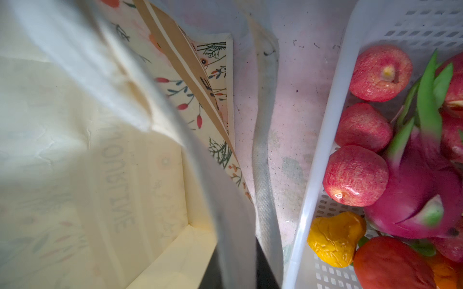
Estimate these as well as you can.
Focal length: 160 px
(1) Report the distance the white basket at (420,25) lies ahead of the fingertips along the gripper's heading.
Solution: approx. 12.5 cm
(2) How far is the white basket from the tool's pointing line, up or down, in the wrist camera image?
Solution: up 11.8 cm
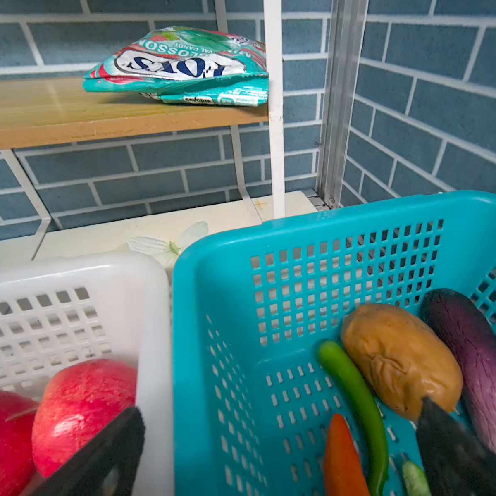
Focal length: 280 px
(3) Report the distance the green snack packet at (184,64) lies ahead of the fingertips along the gripper's heading.
Solution: approx. 18.7 cm
(4) How far is the green snack packet at (184,64) from the tool's pointing line, up or down, in the wrist camera image?
Solution: up 11.5 cm
